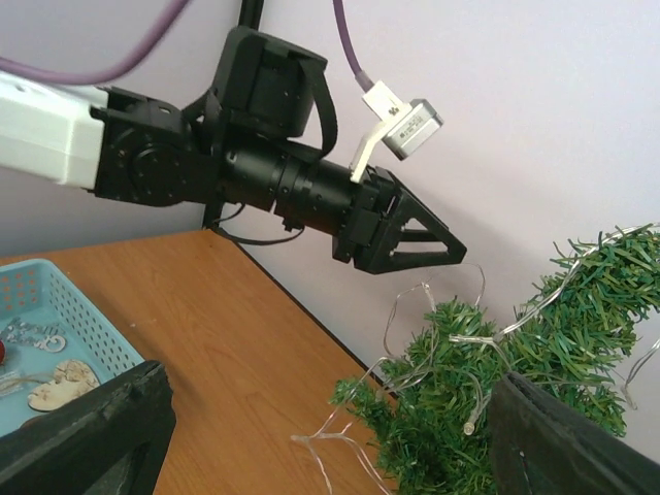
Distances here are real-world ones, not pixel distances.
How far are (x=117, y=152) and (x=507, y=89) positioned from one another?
0.45m

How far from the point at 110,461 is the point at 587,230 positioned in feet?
1.69

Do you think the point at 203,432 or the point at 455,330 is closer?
the point at 455,330

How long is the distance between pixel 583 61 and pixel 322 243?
475 mm

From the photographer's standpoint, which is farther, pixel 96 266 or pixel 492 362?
pixel 96 266

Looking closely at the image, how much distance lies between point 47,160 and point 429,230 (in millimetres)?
260

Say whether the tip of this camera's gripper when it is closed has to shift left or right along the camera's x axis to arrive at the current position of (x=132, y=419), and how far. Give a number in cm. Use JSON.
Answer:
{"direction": "left", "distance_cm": 3.8}

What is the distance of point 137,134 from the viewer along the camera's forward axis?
245 millimetres

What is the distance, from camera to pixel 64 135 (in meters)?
0.23

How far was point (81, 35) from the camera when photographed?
61.1cm

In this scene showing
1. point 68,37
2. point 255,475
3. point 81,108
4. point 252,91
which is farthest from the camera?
point 68,37

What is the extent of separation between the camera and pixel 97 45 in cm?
63.2

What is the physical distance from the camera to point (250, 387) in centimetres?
58.9

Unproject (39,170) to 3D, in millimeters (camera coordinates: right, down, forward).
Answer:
(-172, -44, 237)

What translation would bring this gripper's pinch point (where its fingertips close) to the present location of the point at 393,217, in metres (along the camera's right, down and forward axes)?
(0.045, -0.053, 0.199)

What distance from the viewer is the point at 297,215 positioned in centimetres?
30.8

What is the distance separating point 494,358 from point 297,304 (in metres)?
0.57

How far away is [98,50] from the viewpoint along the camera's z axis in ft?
2.09

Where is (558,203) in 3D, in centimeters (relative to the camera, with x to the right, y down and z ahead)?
(27.0, -4.9, 47.3)

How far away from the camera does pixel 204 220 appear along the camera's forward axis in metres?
0.97

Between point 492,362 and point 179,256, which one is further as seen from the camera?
point 179,256

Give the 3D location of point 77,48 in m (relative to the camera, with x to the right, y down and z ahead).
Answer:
(-0.390, -0.304, 0.618)

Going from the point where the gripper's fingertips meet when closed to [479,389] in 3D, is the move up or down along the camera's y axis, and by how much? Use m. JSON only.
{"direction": "down", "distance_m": 0.052}

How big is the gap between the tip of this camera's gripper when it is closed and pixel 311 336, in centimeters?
64.1

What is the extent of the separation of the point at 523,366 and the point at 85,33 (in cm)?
73.4

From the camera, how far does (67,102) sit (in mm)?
231

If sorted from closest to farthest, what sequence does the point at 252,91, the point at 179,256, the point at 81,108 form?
the point at 81,108, the point at 252,91, the point at 179,256
